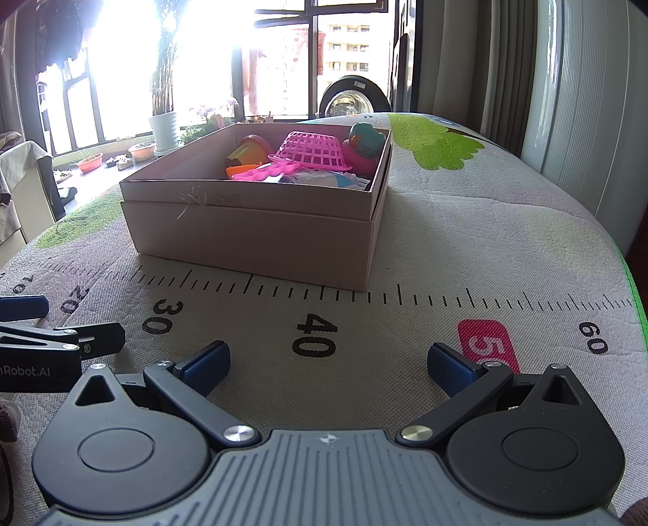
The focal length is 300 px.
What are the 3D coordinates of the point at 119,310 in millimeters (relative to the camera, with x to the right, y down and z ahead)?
(-148, 26, 175)

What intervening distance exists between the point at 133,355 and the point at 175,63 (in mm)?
2909

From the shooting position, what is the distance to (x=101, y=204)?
0.323 meters

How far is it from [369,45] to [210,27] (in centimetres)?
142.7

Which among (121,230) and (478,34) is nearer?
(121,230)

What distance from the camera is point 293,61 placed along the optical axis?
2.102 metres

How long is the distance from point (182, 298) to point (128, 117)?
3.536 metres

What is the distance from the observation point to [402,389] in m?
0.138

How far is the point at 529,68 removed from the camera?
44.4cm

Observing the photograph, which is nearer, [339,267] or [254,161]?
[339,267]

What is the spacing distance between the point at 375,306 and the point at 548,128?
0.538 metres

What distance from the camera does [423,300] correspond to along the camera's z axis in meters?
0.187

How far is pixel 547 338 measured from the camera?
0.513 feet

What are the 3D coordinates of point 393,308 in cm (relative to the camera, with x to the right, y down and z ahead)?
(3.9, 2.1, 18.2)

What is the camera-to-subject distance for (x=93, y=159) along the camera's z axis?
239.4 cm

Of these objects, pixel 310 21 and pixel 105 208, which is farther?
pixel 310 21

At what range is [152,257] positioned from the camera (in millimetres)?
223

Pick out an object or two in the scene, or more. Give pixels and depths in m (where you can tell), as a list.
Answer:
- pink flat toy [263, 172]
- round-doored appliance [354, 97]: 1.497 m
- teal-topped duck-like toy [365, 146]: 0.276 m
- pale packet [316, 178]
- pink plastic basket [314, 150]: 0.254 m
- pink cardboard box [251, 235]: 0.182 m
